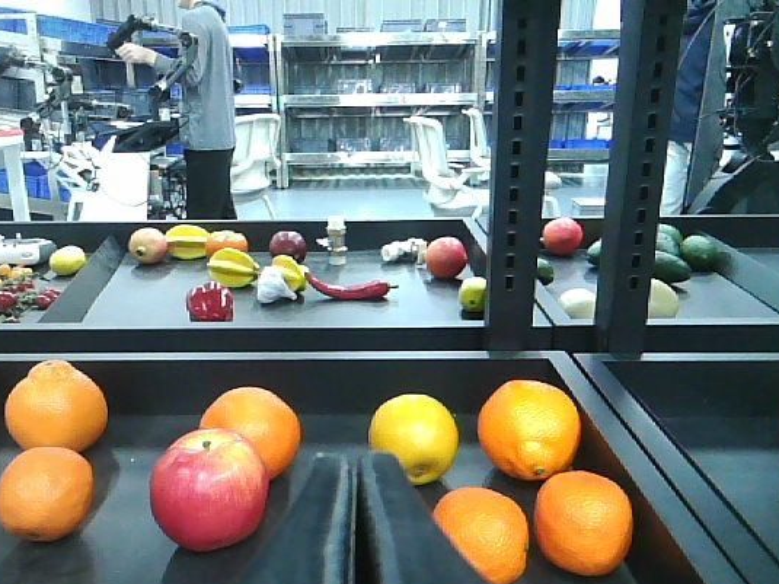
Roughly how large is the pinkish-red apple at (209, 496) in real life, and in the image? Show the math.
Actual span ≈ 9.8 cm
Edges: (209, 428), (209, 549)
Span in pixels = 549 - 428 = 121 px
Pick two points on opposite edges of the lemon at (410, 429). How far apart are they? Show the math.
Actual span ≈ 8.5 cm
Edges: (381, 404), (451, 463)
Span in pixels = √((451 - 381)² + (463 - 404)²) = 92 px
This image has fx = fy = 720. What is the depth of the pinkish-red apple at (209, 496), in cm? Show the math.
Depth = focal length × actual span / span in pixels = 720 × 9.8 / 121 = 58.3 cm
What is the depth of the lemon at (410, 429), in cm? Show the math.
Depth = focal length × actual span / span in pixels = 720 × 8.5 / 92 = 66.5 cm
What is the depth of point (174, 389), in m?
0.829
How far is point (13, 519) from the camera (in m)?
0.581
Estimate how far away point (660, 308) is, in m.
1.050
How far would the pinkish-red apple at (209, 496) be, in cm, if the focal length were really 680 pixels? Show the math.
Depth = focal length × actual span / span in pixels = 680 × 9.8 / 121 = 55.1 cm
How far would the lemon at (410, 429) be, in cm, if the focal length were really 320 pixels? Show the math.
Depth = focal length × actual span / span in pixels = 320 × 8.5 / 92 = 29.6 cm
